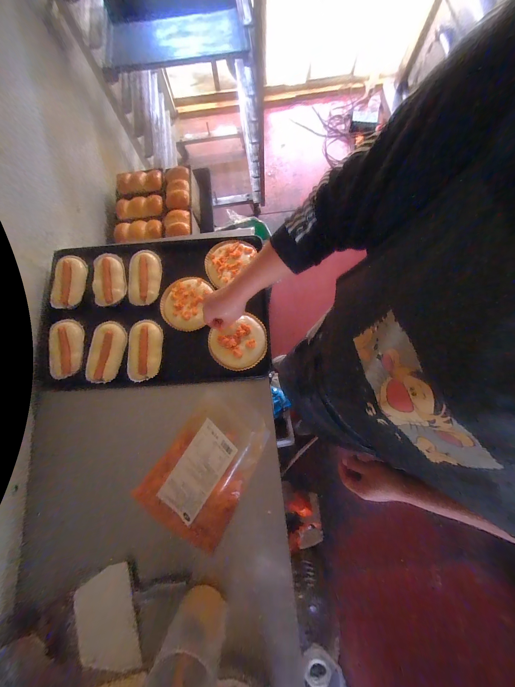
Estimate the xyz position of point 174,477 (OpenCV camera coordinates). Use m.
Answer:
(-0.177, 0.286, 0.484)

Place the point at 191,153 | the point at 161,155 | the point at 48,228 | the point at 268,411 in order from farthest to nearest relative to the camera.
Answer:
the point at 191,153, the point at 161,155, the point at 48,228, the point at 268,411

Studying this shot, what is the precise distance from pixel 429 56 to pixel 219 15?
1160 millimetres

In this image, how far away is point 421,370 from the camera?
21.0 cm

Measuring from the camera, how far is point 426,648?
100.8cm

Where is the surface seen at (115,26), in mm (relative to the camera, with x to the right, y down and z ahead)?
(-618, -1383, 989)

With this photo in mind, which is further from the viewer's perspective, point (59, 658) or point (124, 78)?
point (124, 78)

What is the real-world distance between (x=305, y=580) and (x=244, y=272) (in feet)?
4.701

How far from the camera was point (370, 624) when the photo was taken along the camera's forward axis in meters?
1.039

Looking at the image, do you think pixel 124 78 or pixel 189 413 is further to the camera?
pixel 124 78

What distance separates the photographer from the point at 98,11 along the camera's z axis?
936 millimetres

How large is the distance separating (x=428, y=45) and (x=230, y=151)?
1.328 meters

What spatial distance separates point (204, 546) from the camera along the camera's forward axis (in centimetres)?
48.3

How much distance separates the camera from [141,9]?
0.973m

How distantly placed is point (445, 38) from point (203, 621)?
2.522 metres

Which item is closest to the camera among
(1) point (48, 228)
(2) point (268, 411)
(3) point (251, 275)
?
(3) point (251, 275)

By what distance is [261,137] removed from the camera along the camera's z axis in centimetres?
123.0

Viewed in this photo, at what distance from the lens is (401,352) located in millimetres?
229

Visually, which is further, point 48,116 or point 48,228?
point 48,116

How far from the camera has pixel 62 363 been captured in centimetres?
58.3

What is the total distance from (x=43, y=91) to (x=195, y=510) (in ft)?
5.401

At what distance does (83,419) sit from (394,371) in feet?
2.365

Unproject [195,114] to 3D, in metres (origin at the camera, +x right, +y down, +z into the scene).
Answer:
(-0.542, -2.000, 1.983)
